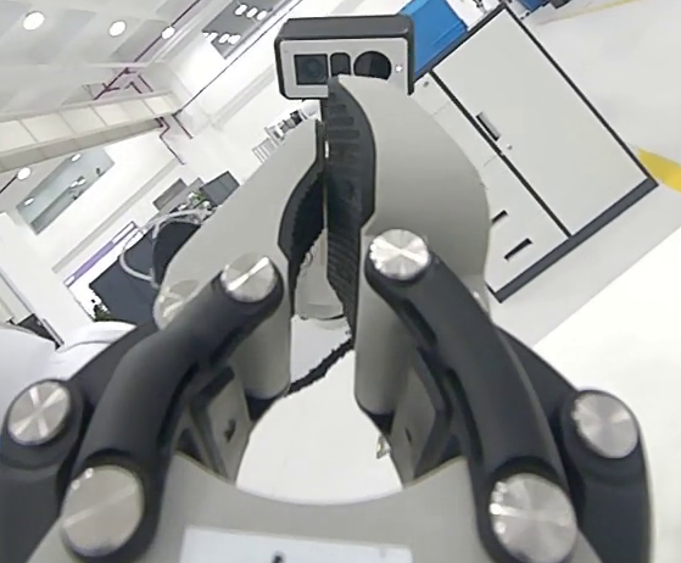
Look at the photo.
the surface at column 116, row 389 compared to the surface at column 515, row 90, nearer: surface at column 116, row 389
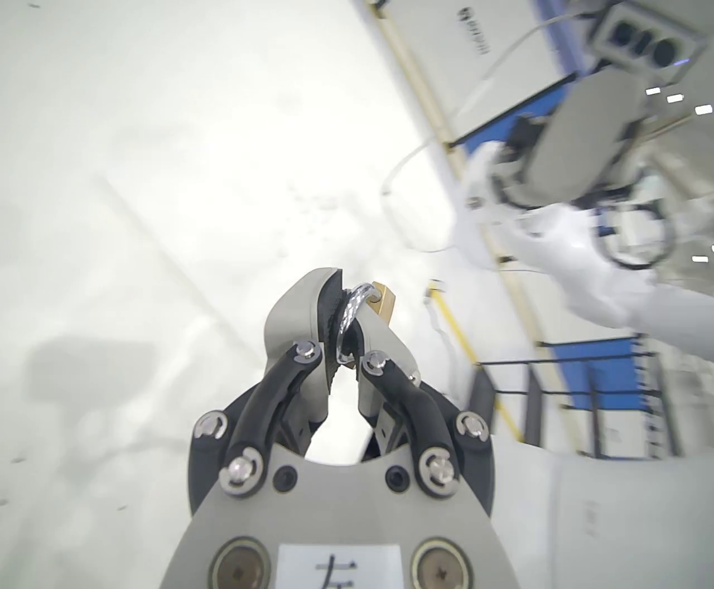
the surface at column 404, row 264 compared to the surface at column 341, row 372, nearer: surface at column 341, row 372
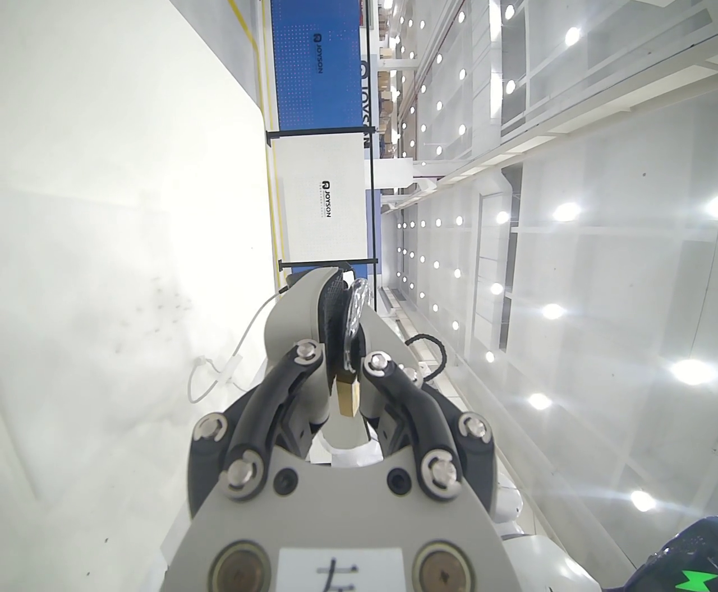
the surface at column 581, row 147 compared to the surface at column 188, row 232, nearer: surface at column 188, row 232
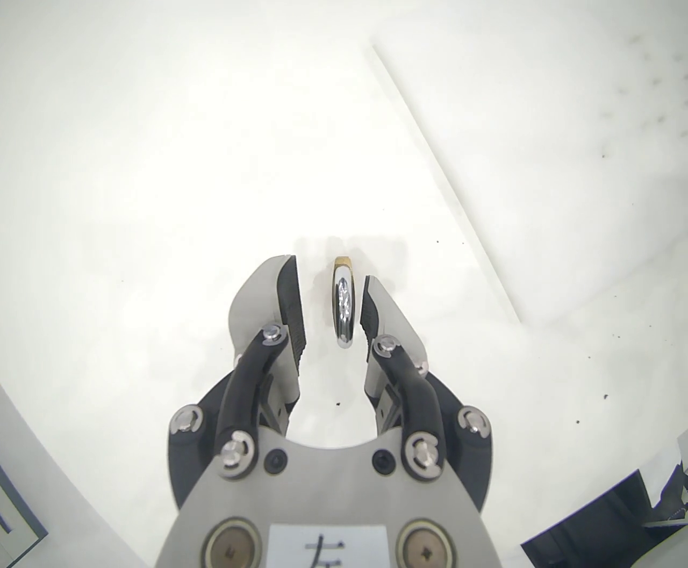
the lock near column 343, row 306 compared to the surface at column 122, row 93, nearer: lock near column 343, row 306
